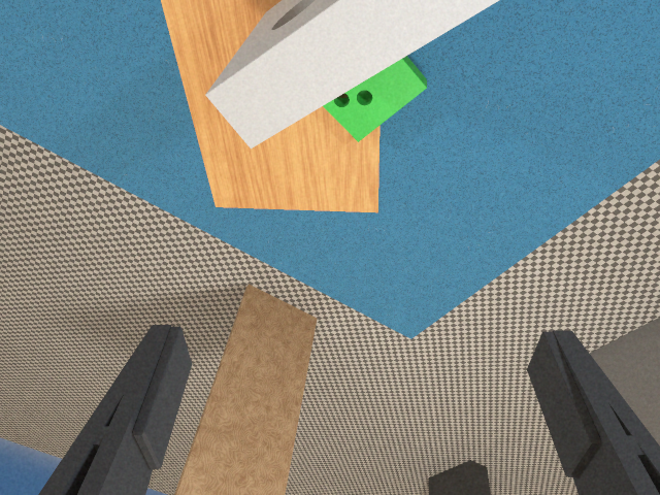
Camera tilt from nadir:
43 degrees
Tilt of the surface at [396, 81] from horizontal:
0 degrees
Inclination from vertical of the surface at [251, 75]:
90 degrees
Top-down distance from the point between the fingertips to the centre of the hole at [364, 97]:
136mm
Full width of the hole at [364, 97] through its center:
18mm
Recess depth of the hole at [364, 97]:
16mm
